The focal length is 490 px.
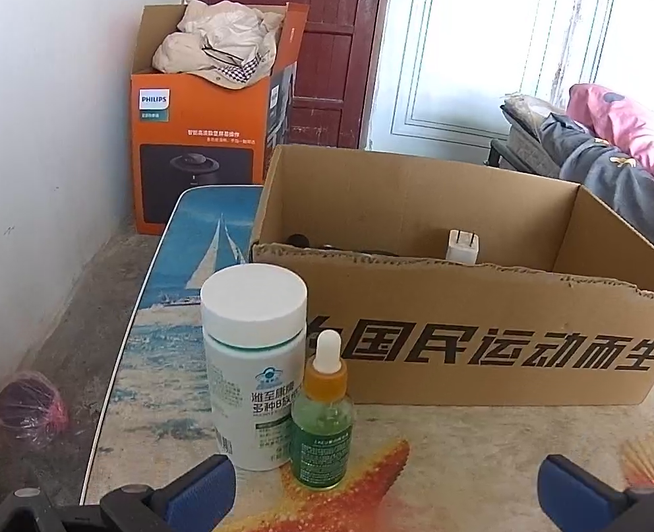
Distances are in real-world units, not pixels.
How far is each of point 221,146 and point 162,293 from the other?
1.060m

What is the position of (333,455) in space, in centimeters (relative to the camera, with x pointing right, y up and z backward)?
(0.2, -9.9, -24.5)

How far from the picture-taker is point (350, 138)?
221.8 cm

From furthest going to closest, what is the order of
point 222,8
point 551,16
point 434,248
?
point 551,16, point 222,8, point 434,248

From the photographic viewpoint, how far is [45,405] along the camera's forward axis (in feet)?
2.667

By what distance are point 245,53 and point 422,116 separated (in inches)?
42.91

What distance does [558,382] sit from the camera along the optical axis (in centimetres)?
31.6

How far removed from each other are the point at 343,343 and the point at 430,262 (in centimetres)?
7.3

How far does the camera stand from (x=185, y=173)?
57.41 inches

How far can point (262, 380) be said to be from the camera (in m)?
0.233

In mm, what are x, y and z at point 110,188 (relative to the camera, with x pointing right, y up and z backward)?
(-692, 266, -1460)

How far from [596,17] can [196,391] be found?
2445 millimetres

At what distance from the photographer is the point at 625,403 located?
0.331 m

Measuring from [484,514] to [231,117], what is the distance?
1.307 m

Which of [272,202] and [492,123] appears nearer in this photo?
[272,202]

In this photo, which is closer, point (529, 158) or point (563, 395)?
point (563, 395)

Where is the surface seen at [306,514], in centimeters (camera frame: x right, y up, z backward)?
(-1.4, -13.4, -24.4)

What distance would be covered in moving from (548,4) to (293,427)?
2.338m

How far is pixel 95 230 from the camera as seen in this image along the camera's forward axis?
137.7 cm

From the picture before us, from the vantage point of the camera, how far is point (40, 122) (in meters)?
1.018

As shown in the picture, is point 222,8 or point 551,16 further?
point 551,16

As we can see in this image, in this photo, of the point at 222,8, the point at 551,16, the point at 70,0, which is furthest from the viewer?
the point at 551,16

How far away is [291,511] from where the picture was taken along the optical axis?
0.804 feet
